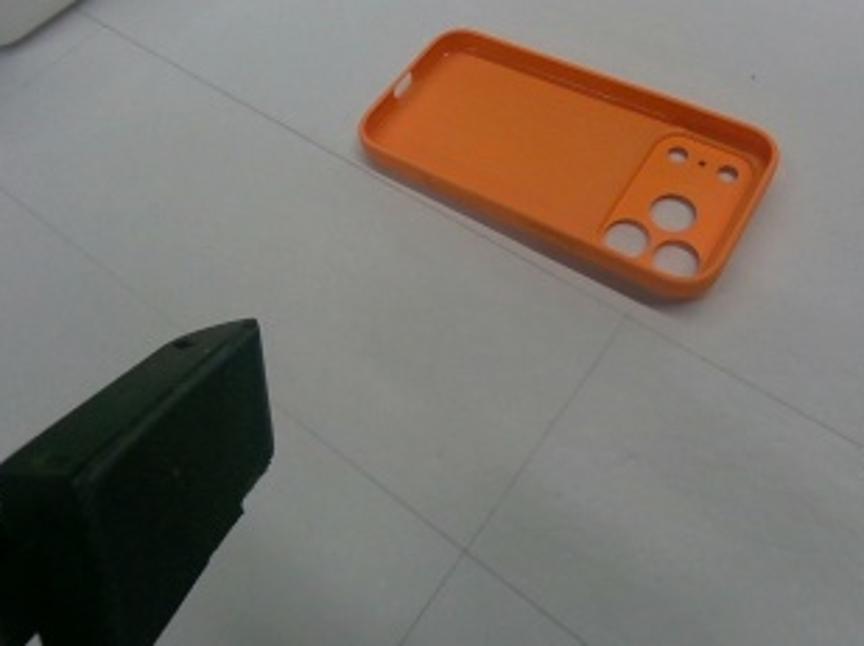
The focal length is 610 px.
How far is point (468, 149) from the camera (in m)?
0.248
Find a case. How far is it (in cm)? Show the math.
Pixel: (569, 158)
Endpoints: (381, 96), (743, 228)
Apparent size = √((743 - 381)² + (228 - 96)²) = 385 px
Actual size ≈ 15.7 cm
Distance = focal length · actual size / apparent size = 610 · 15.7 / 385 = 24.9 cm
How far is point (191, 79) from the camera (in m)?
0.283
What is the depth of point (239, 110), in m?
0.272
